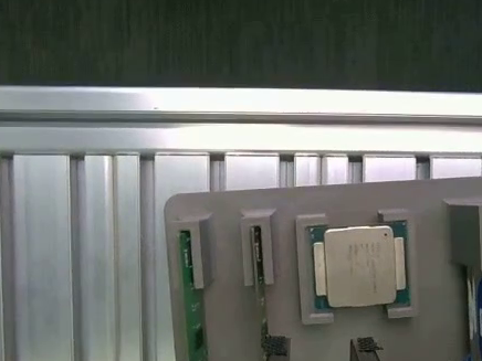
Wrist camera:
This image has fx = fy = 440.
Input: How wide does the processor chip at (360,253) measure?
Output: 0.038 metres.
